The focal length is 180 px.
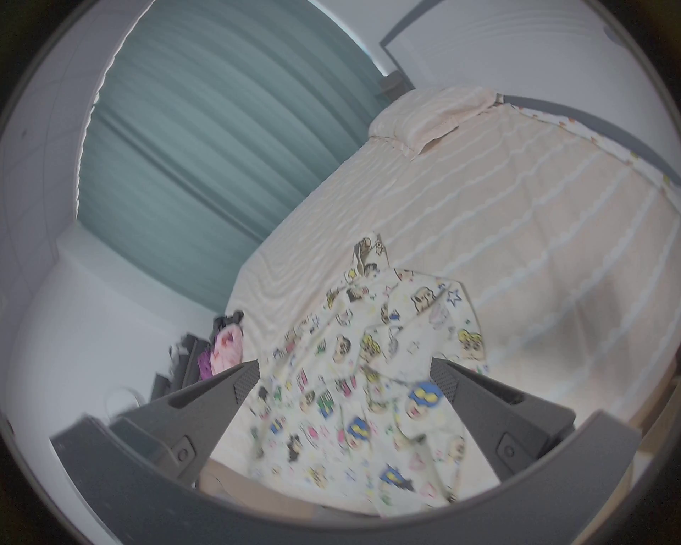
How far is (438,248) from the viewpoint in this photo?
32.0 centimetres

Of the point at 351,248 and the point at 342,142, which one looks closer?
the point at 351,248

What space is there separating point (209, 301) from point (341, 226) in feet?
8.47

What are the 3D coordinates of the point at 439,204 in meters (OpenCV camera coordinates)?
(0.220, -0.152, 0.365)

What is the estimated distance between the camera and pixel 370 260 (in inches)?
16.20

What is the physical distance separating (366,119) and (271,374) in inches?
65.40

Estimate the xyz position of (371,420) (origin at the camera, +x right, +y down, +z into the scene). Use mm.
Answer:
(46, 225, 231)

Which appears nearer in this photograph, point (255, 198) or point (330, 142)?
point (330, 142)

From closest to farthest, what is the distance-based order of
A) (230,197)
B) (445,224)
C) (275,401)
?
(445,224) < (275,401) < (230,197)

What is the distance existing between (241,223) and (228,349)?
4.293ft

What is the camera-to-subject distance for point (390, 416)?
0.21m

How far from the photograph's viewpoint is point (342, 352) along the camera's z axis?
0.34 m

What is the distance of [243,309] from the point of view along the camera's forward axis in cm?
94.2

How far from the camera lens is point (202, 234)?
159.4 centimetres

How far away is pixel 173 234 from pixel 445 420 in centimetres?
243.5

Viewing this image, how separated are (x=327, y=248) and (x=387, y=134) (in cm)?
62.7

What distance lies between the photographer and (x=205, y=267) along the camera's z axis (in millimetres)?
1893

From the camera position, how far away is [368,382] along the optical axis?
27.3cm

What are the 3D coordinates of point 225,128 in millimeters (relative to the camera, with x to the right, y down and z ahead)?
(-876, -1092, 1028)

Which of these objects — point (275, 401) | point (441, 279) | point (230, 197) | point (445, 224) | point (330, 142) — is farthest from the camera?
point (230, 197)

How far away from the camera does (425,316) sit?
27.0cm

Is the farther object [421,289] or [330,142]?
[330,142]

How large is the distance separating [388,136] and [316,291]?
0.78m
